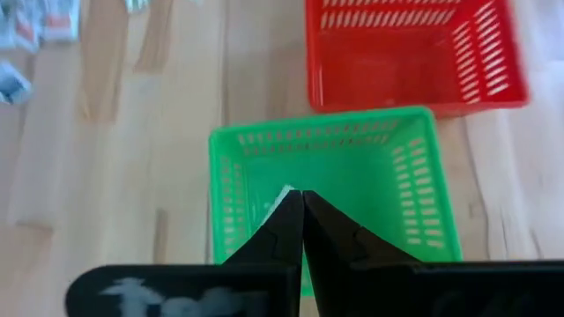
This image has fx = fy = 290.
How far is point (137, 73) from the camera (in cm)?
27.0
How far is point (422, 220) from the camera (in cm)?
20.3
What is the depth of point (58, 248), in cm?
23.9
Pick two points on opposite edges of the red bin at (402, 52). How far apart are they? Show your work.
Physical size ≈ 15.2 cm
Edge pixels: (307, 58), (519, 58)
Apparent size = 519 - 307 = 212 px
